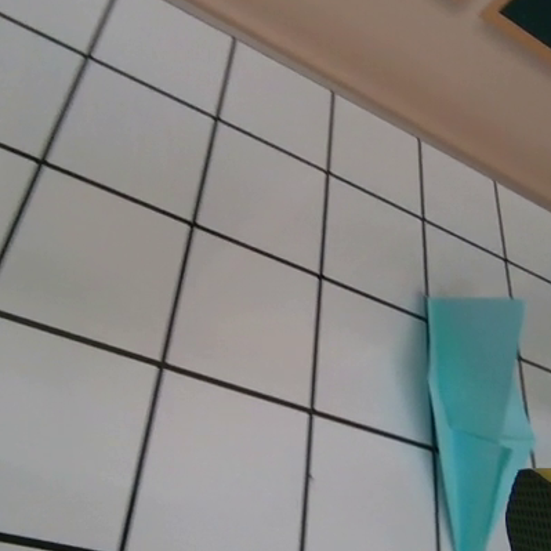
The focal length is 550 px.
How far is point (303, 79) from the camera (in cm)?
47.7
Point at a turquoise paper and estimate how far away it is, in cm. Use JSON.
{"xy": [484, 430], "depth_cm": 36.7}
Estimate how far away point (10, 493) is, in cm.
24.7
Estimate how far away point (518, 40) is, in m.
0.468
